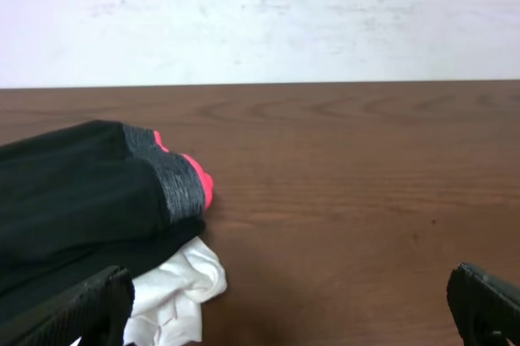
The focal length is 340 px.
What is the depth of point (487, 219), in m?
0.419
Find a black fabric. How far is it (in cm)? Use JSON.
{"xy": [63, 209], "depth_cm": 25.2}
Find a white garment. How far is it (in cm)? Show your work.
Position in the image: (184, 282)
Opposite edges: (136, 279), (200, 309)
Apparent span = √((200 − 136)² + (309 − 279)²) = 71 px
True span ≈ 6.0 cm
Distance from the camera = focal length × true span / apparent span = 340 × 6.0 / 71 = 28.7 cm
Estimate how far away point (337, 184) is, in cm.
45.0
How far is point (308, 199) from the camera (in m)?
0.426
